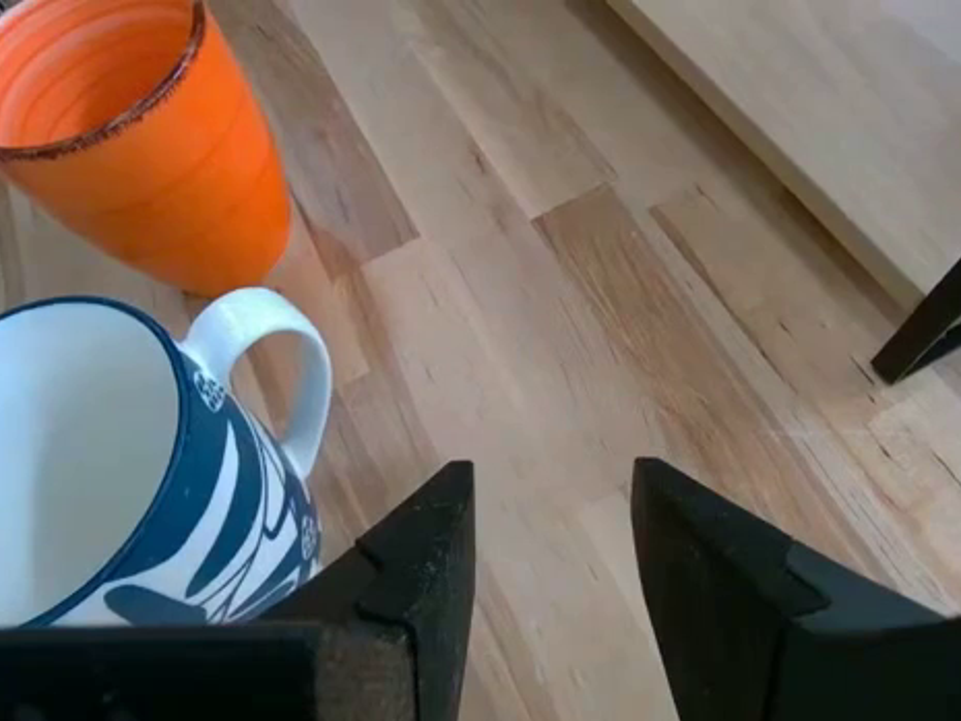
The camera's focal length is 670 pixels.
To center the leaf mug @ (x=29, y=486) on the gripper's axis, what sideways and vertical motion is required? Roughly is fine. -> 14 cm left, then 4 cm down
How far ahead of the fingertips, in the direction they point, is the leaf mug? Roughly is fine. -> about 6 cm
